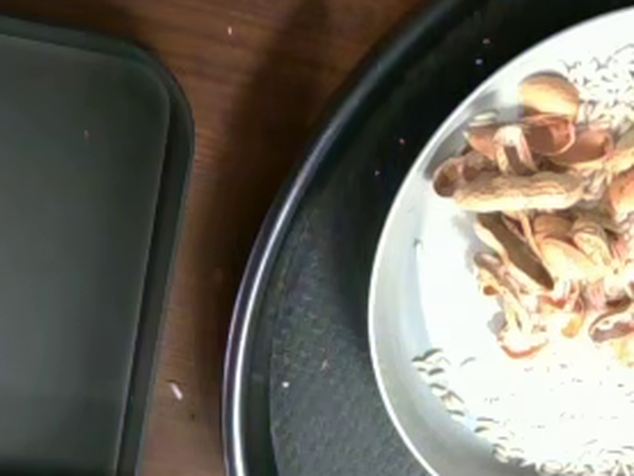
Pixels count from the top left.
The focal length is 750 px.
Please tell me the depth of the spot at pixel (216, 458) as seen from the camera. The estimated depth of the spot at pixel (216, 458) from the camera is 0.271 m.
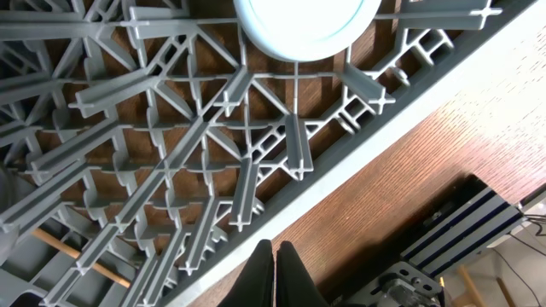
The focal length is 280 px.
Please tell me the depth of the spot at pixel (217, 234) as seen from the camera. The estimated depth of the spot at pixel (217, 234) from the camera is 0.269 m.
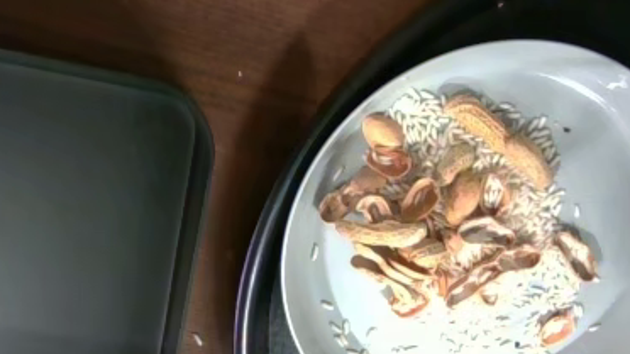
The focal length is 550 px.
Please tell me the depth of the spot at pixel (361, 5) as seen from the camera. The estimated depth of the spot at pixel (361, 5) from the camera is 0.229 m.
